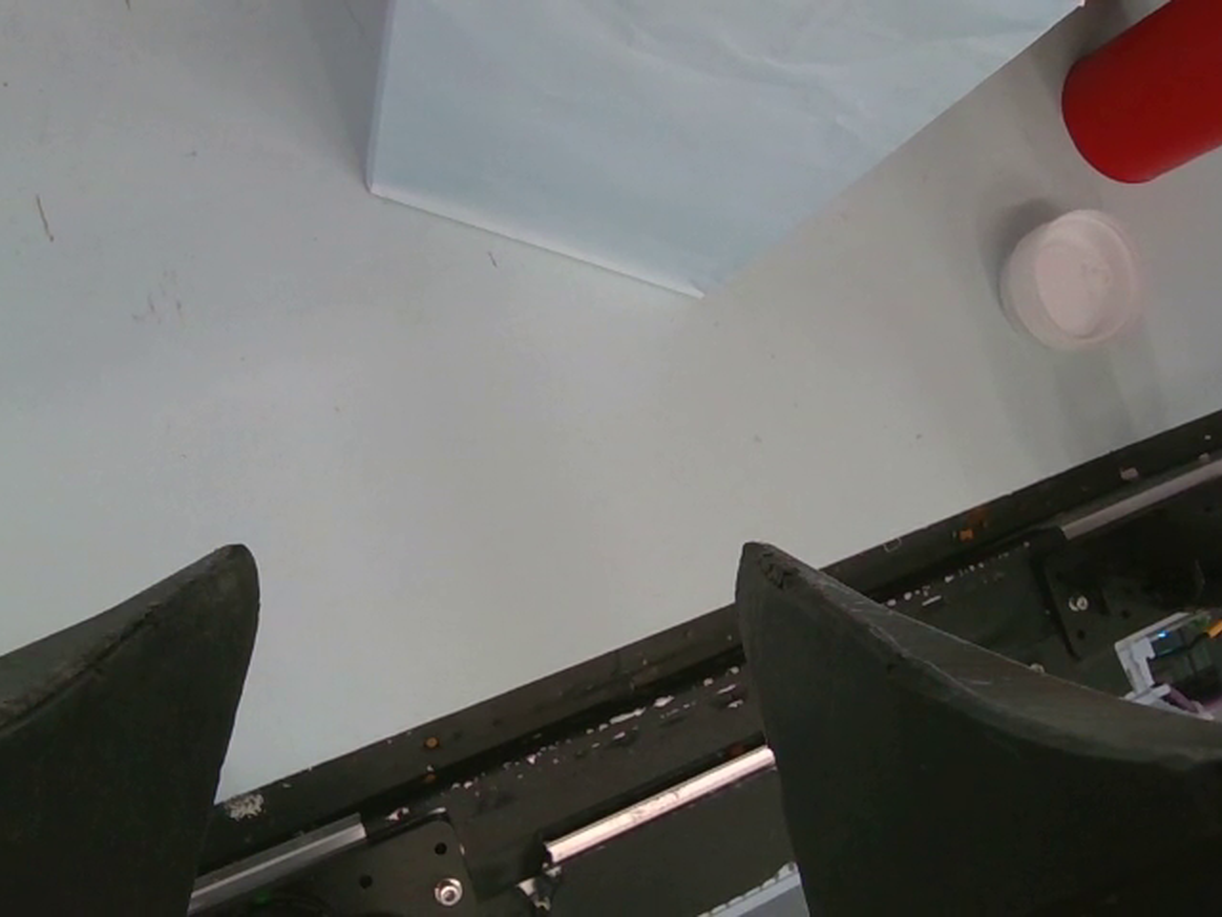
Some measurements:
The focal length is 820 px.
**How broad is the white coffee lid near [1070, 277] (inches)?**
roughly 4.0 in

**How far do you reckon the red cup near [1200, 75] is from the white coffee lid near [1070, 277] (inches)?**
roughly 5.5 in

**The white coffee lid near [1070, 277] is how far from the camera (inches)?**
roughly 21.7 in

